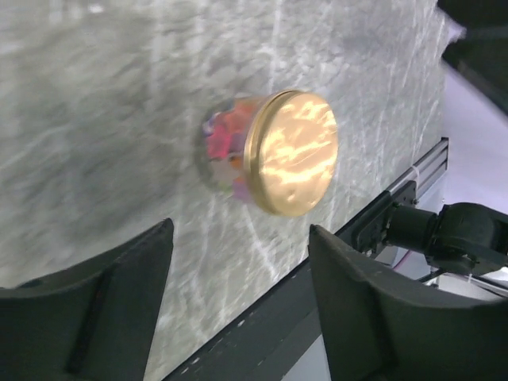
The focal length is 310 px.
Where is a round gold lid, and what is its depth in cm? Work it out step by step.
Position in the image: (291, 144)
Edge pixels: (280, 215), (301, 92)
Span in pixels = sqrt((301 - 280)**2 + (215 - 92)**2) = 125 px
Real span ~ 7.7 cm
Depth = focal length * real span / span in pixels = 310 * 7.7 / 125 = 19.1 cm
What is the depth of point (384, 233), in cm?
46.3
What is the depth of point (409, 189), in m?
0.515
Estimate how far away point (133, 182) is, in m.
0.196
